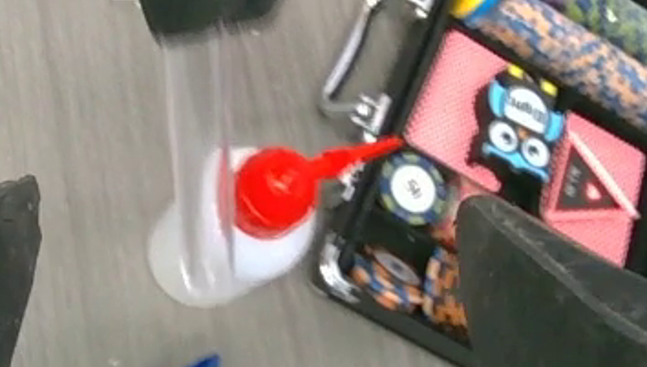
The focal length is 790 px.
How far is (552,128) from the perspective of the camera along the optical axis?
493mm

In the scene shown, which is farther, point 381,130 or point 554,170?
point 554,170

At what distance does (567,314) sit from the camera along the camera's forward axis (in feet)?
0.333

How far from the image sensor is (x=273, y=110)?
46.9 centimetres

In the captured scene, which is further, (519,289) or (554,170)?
(554,170)

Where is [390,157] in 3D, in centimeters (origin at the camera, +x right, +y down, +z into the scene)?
(3.7, -1.5, 46.0)

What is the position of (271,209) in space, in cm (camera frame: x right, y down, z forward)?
(-2.0, 0.9, 30.1)

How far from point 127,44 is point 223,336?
174 millimetres

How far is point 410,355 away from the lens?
18.04 inches

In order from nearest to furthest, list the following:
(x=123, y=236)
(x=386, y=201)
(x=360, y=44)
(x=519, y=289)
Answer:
(x=519, y=289) → (x=123, y=236) → (x=386, y=201) → (x=360, y=44)

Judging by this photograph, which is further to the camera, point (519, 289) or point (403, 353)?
point (403, 353)

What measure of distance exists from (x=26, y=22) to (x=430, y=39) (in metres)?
0.237

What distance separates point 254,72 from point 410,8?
0.107 meters

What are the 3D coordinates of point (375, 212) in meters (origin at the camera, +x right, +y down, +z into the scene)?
(0.028, 0.016, 0.449)

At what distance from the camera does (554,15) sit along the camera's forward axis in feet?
1.674

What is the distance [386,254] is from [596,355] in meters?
0.354

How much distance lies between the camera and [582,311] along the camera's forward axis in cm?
9.6

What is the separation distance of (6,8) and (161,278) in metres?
0.176

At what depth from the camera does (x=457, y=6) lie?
498mm

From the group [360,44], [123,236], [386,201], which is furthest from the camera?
[360,44]

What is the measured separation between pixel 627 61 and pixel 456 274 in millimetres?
200

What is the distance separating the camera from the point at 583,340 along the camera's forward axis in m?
0.097

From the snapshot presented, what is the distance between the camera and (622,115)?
53.4 centimetres
